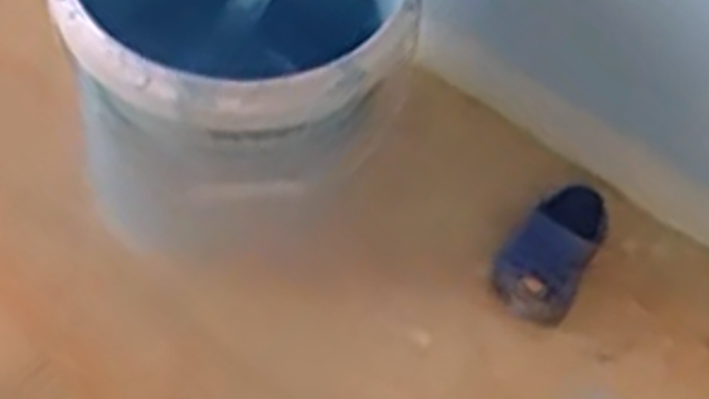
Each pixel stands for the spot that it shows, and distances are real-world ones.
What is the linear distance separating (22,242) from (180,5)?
29.2 centimetres

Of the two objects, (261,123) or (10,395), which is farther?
(10,395)

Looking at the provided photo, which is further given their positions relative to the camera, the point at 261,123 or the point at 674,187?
the point at 674,187

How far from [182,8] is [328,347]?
35.6 centimetres

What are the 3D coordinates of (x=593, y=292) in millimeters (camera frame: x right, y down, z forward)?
(239, 93, 1525)

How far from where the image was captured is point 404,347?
1.467 m

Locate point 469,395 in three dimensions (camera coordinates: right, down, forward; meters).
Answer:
(0.110, 0.189, 1.458)

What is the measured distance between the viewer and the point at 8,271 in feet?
4.748

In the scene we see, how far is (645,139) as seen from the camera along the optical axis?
1.521 m

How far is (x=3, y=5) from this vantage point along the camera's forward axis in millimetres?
1736

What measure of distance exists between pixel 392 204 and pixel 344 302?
0.121 metres

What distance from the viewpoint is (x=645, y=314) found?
1522 mm

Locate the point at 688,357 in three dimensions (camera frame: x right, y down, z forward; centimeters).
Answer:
(32.9, 15.5, 150.9)

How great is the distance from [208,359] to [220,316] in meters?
0.043

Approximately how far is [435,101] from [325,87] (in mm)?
413

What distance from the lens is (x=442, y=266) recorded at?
151.3 centimetres

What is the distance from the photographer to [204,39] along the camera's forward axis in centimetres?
136.3

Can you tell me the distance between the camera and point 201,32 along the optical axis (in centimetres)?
136.2

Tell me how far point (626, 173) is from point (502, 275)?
0.555 feet

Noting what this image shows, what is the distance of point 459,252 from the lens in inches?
60.03

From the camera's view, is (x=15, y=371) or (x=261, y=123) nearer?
(x=261, y=123)
